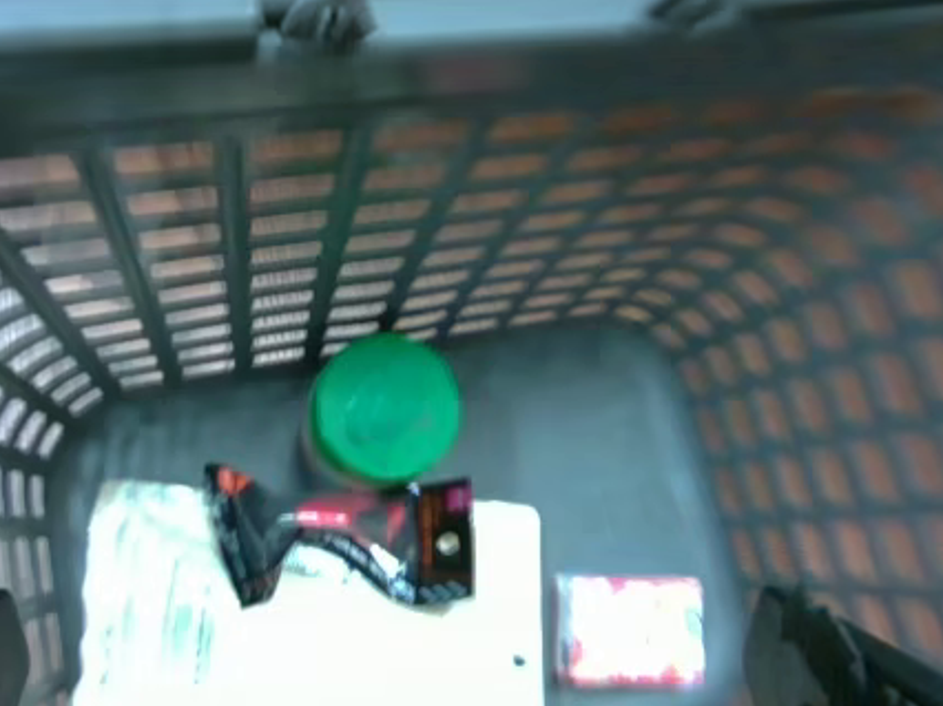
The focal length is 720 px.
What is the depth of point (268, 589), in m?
0.347
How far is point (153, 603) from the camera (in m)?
0.344
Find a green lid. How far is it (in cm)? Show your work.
Position in the image: (384, 410)
Opposite edges: (311, 409), (459, 409)
Size in the image = 459 − 311 = 148 px
Actual size ≈ 6.6 cm
Depth = focal length × actual size ÷ size in the image = 720 × 6.6 ÷ 148 = 32.1 cm
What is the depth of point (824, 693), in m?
0.078
